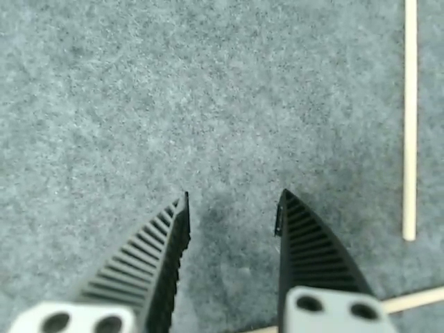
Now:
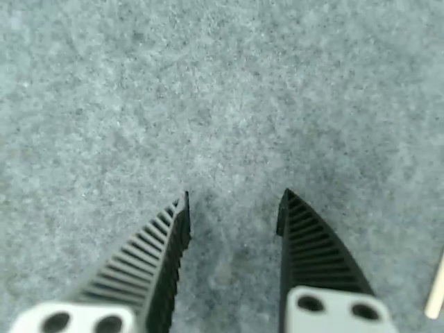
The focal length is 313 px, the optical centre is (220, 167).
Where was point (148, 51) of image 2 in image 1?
[89, 61]
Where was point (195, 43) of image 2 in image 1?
[127, 45]
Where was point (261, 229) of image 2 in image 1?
[223, 191]
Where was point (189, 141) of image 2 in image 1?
[140, 126]
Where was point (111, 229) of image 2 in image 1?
[86, 218]
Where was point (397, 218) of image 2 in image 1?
[348, 155]
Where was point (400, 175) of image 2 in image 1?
[339, 115]
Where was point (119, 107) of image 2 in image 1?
[73, 111]
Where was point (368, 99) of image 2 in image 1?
[290, 57]
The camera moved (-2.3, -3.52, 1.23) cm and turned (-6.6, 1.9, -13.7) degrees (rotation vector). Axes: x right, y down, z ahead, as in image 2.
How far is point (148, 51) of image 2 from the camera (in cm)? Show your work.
Same point in image 1: (89, 61)
Lens distortion: small
With the camera's turn undone = (89, 61) rotated by (6.6, -1.9, 13.7) degrees = (105, -14)
Disparity in y = -14 − 51 = -65 px
Pixels from centre = -14 − 167 = -181 px
Depth = (focal length × move down − pixels from centre × move ahead) / disparity = (313 × (-3.52) − (-181) × 1.23) / (-65) = (-1101.76 − (-222.63)) / (-65) = -879.13 / (-65) = 13.5 cm
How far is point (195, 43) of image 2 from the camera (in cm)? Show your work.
Same point in image 1: (127, 45)
Lens distortion: small
With the camera's turn undone = (127, 45) rotated by (6.6, -1.9, 13.7) degrees = (148, -21)
Disparity in y = -21 − 43 = -64 px
Pixels from centre = -21 − 167 = -188 px
Depth = (focal length × move down − pixels from centre × move ahead) / disparity = (313 × (-3.52) − (-188) × 1.23) / (-64) = (-1101.76 − (-231.24)) / (-64) = -870.52 / (-64) = 13.6 cm
